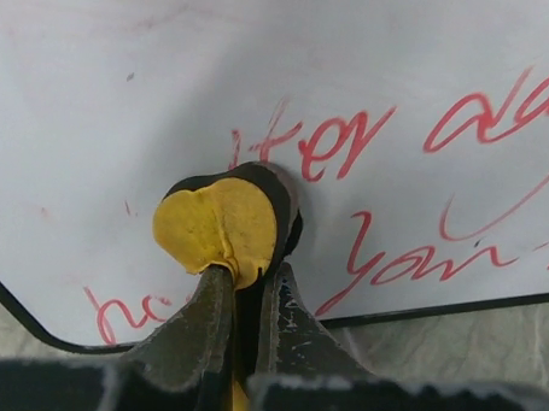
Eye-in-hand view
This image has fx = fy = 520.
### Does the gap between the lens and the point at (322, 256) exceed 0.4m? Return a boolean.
False

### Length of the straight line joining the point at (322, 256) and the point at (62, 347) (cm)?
Approx. 10.9cm.

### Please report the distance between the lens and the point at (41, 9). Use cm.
Approx. 10.4cm.

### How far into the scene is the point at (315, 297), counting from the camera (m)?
Approx. 0.182m.

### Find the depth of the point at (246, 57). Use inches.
Approx. 4.4in.

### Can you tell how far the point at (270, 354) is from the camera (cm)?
Approx. 8.1cm.

